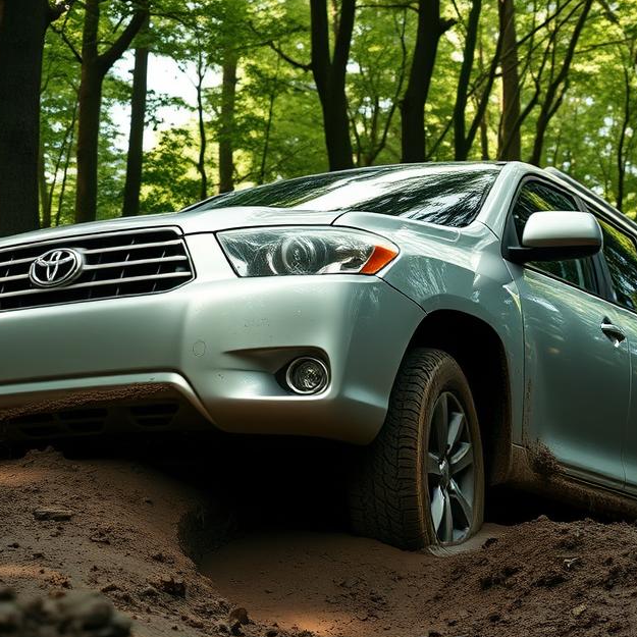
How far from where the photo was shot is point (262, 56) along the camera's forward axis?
25377 millimetres

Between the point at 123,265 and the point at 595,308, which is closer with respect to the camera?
the point at 123,265

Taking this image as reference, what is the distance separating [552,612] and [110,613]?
2.16m

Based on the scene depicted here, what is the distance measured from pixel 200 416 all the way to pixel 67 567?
93cm

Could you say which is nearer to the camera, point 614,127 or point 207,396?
point 207,396

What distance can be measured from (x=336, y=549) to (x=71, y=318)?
1328mm

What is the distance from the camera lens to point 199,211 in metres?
5.36

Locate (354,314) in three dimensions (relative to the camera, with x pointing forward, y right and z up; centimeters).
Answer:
(421, 13, 1)

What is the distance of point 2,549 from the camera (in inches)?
145

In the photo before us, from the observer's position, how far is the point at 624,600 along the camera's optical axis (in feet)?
12.9

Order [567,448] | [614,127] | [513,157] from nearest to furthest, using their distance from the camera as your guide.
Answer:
1. [567,448]
2. [513,157]
3. [614,127]

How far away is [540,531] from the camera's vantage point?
4.61 m

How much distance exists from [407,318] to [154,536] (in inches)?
49.1

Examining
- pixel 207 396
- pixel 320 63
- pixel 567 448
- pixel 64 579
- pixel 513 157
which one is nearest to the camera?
pixel 64 579

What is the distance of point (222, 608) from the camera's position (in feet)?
11.9

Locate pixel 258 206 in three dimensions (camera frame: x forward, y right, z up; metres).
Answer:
(5.33, -0.27, 0.51)

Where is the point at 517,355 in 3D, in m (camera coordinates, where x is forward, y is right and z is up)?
(5.24, 0.88, -0.16)

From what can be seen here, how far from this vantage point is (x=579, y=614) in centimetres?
390

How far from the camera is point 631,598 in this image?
3949 millimetres

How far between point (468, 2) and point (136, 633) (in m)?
23.1

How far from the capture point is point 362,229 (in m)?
4.54

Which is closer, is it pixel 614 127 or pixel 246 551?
pixel 246 551

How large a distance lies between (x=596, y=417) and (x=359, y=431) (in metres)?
2.09
